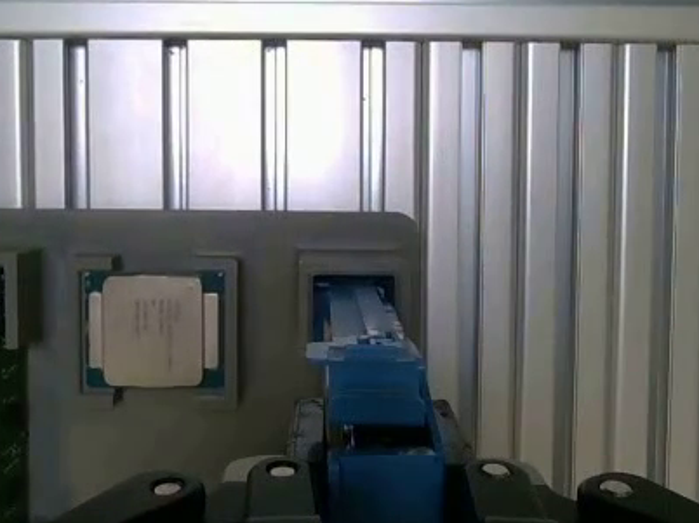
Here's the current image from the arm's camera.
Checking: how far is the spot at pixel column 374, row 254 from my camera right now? 10.2 in
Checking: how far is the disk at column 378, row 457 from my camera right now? 4.6 in
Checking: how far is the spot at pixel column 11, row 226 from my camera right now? 10.2 in
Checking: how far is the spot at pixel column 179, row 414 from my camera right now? 10.7 in
